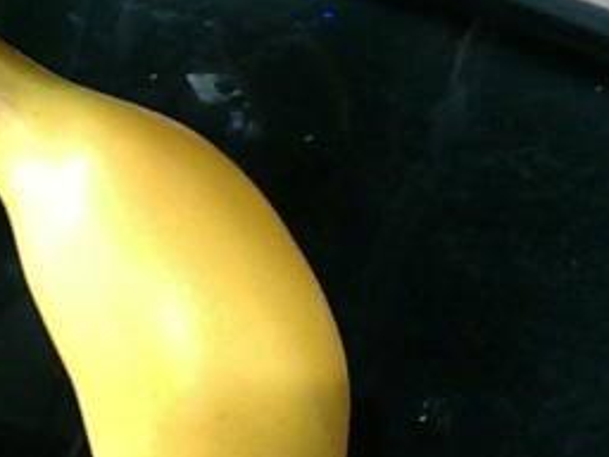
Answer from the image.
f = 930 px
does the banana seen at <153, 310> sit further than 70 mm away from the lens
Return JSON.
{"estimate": true}

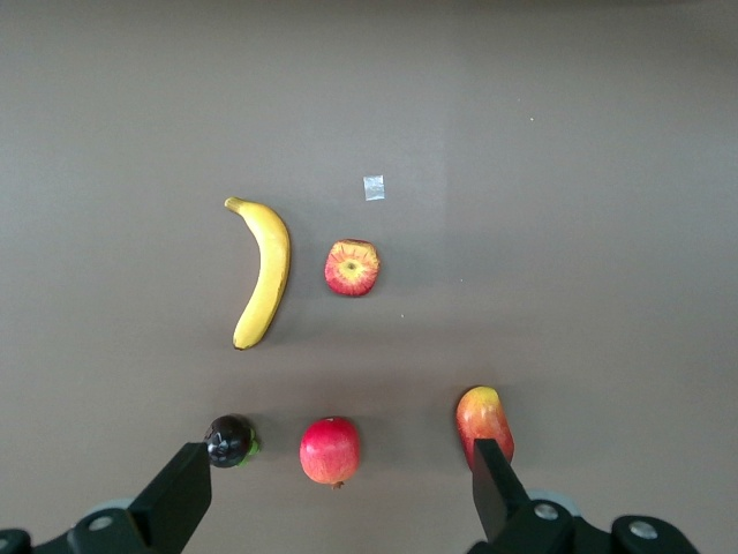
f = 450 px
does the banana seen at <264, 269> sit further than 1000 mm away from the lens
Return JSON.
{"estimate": false}

